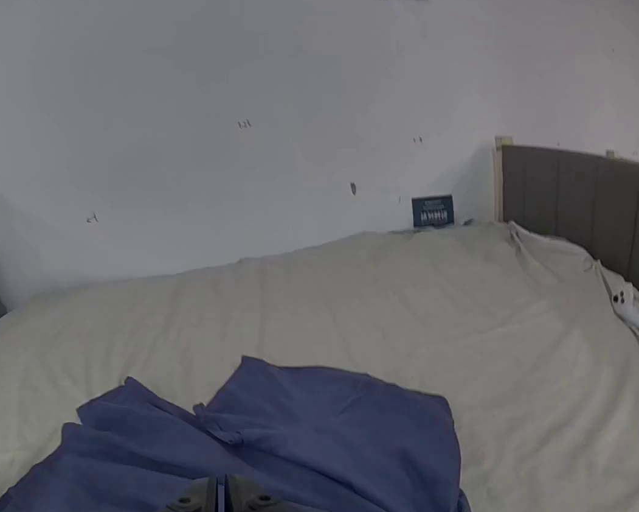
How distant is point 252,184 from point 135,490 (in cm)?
105.6

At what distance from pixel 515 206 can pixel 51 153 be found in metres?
1.71

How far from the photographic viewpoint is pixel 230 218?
1.22 meters

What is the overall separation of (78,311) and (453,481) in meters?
1.06

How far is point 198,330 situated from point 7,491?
18.98 inches

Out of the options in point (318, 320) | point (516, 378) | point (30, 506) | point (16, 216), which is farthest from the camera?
point (16, 216)

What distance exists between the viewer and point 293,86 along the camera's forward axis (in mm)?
1143

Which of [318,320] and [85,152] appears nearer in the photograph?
[318,320]

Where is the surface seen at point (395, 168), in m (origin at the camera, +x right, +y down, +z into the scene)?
(0.289, -0.324, 1.274)

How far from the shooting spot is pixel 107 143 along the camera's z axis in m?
1.07

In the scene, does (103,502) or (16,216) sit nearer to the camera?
(103,502)

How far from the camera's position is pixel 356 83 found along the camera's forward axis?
1.17 meters

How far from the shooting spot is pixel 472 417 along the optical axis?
0.40 meters

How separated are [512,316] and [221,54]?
3.767 feet

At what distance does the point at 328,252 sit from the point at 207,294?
413 mm

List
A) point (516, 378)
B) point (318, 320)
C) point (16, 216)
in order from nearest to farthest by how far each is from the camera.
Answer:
point (516, 378)
point (318, 320)
point (16, 216)

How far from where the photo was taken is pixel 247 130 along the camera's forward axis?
115.7cm

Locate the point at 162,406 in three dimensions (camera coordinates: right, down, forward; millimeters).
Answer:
(-226, 219, 434)

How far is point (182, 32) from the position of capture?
3.350 feet

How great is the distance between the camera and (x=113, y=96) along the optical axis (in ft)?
3.38

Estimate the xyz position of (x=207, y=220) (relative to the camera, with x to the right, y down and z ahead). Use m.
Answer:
(-0.397, -0.138, 1.210)

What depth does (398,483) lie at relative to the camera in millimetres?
303

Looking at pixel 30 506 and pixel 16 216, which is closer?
pixel 30 506
